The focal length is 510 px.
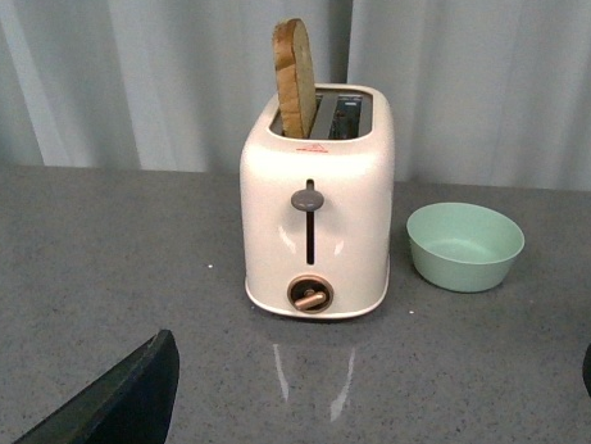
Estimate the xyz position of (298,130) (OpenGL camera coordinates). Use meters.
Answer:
(0.003, 0.078, -0.441)

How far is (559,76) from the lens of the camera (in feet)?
2.067

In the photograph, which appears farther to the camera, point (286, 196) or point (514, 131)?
point (514, 131)

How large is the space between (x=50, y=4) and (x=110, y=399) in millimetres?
720

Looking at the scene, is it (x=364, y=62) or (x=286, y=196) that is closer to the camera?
(x=286, y=196)

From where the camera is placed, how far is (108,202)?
694 mm

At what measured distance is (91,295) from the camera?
0.514 metres

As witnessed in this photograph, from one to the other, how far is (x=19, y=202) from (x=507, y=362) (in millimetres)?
630

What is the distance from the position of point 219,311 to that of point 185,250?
119mm

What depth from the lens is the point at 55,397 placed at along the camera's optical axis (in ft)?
1.316

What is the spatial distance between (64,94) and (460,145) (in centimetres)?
54.9

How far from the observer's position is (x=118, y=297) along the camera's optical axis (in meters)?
0.510

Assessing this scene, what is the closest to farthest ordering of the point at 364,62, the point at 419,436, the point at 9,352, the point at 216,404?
the point at 419,436 → the point at 216,404 → the point at 9,352 → the point at 364,62

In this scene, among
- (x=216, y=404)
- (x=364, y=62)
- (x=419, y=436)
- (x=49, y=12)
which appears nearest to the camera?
(x=419, y=436)

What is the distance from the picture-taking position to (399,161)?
2.389 ft

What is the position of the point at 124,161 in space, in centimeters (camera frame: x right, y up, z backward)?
(-25.4, 9.0, -78.9)

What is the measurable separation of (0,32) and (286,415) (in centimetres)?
62.9

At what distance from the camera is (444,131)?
2.263 feet

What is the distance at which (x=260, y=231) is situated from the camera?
0.419 m

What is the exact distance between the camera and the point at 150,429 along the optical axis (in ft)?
0.293

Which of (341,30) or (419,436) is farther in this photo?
(341,30)

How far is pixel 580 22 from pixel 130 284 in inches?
23.38

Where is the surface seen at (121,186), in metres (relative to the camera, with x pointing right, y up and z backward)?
(-0.243, 0.049, -0.739)
